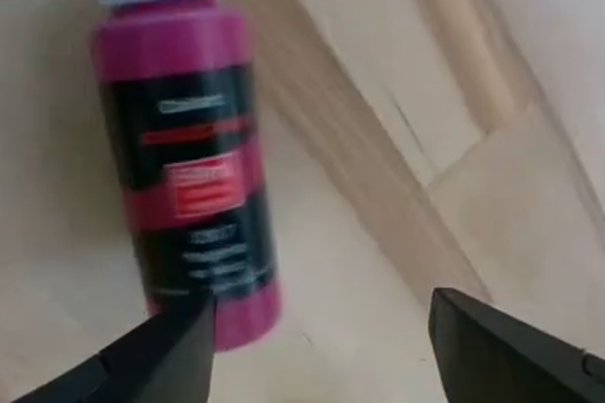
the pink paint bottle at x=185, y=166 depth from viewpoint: 10.4 centimeters
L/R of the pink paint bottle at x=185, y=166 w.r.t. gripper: left
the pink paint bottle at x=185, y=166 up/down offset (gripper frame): up by 3.0 centimeters
